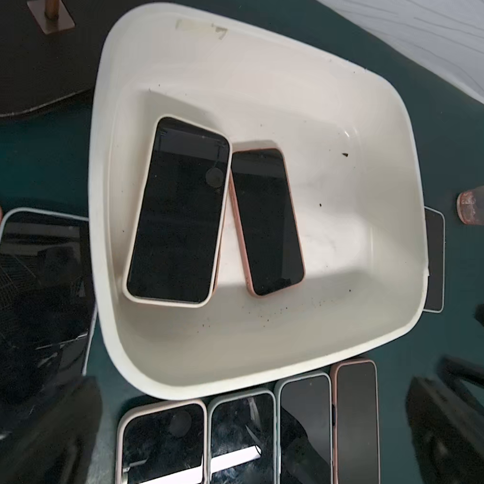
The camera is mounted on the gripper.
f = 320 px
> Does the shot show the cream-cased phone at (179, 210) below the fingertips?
no
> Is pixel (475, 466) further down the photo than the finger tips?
yes
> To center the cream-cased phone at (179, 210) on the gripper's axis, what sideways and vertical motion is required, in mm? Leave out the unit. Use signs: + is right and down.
(-64, 34)
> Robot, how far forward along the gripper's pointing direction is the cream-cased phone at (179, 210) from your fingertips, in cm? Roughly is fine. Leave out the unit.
18
